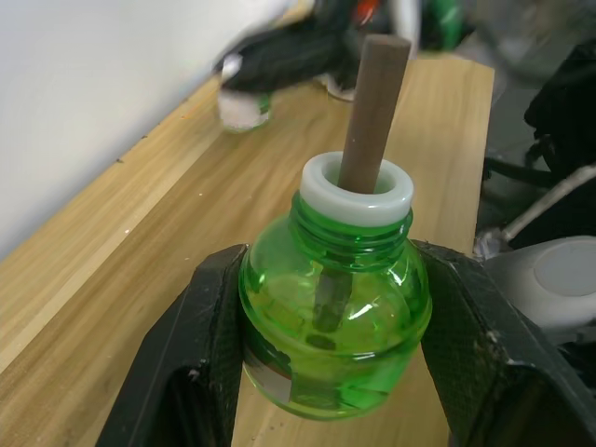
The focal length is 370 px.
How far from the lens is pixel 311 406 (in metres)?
0.078

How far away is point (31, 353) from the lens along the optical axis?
232mm

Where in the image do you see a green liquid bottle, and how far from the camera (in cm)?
[333,317], 7.0 cm

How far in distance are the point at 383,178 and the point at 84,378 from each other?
0.242m

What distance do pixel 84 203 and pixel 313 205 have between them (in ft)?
0.975

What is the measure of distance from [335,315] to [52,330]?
251mm

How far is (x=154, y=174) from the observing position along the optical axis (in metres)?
0.337

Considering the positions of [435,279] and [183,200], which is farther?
[183,200]

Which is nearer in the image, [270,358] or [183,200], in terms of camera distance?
[270,358]

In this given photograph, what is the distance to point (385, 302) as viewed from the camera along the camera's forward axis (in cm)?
7.2

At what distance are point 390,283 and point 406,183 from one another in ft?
0.066

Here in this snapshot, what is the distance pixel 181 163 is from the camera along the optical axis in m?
0.350

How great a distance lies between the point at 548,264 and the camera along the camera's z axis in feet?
1.110

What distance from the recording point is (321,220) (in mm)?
67

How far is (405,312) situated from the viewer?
74 millimetres

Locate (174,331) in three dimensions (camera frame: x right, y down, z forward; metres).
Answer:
(-0.021, 0.019, 0.061)

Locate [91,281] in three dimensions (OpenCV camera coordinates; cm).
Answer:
(-15.4, 4.4, 26.7)

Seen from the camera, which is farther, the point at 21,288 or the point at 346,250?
the point at 21,288
